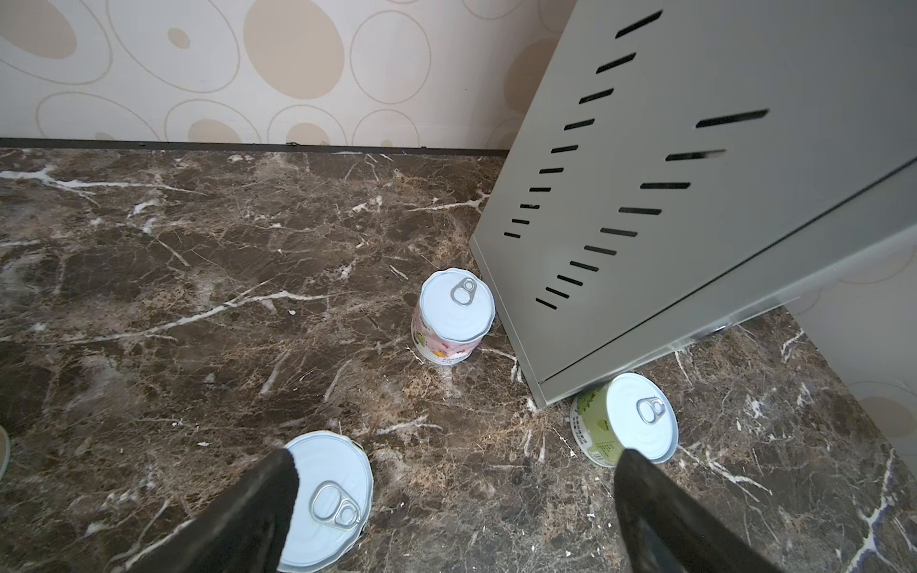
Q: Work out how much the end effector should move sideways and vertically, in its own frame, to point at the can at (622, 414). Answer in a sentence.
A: Aligning the claw with the can at (622, 414) in the gripper's own frame takes 0.157 m to the right and 0.144 m down.
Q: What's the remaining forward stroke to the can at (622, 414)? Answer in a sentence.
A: Along the gripper's pointing direction, the can at (622, 414) lies ahead of the fingertips by 0.151 m.
